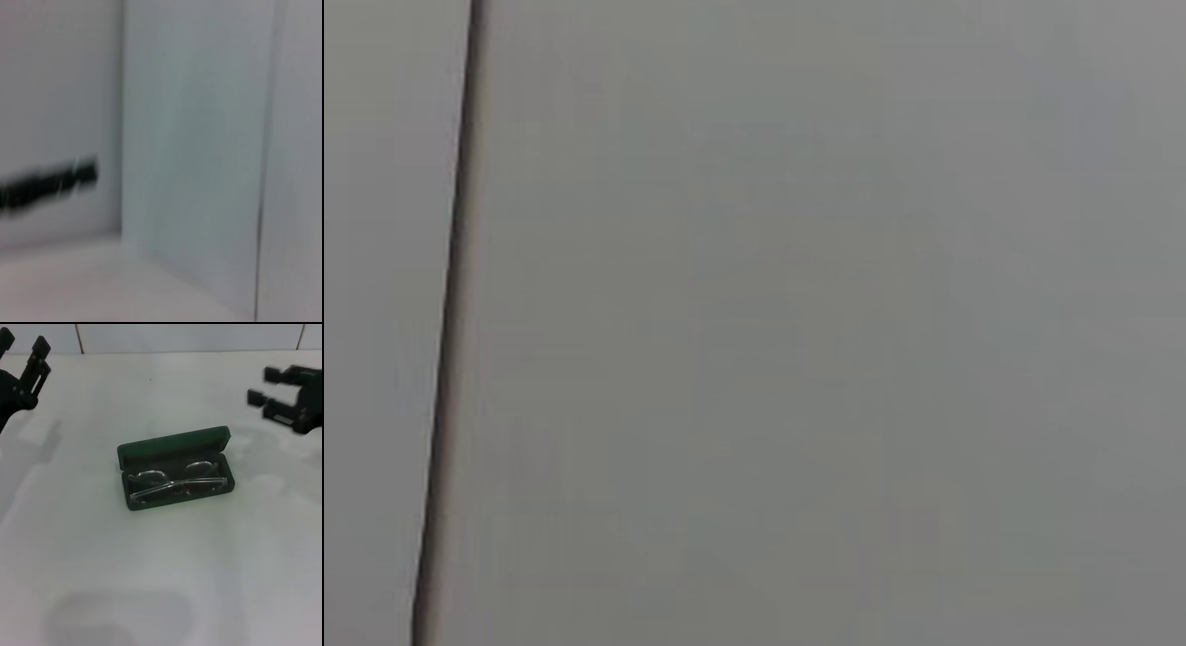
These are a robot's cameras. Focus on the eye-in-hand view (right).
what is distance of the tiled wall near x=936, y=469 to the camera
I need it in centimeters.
45.7 centimeters.
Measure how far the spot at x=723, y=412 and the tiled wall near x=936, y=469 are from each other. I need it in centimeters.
approx 6.2 centimeters
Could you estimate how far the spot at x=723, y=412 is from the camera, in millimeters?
The camera is 427 millimeters from the spot at x=723, y=412.
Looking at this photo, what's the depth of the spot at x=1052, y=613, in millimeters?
The spot at x=1052, y=613 sits about 466 millimeters away.
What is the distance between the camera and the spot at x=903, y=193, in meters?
Depth: 0.472 meters.
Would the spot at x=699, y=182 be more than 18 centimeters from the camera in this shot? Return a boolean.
true
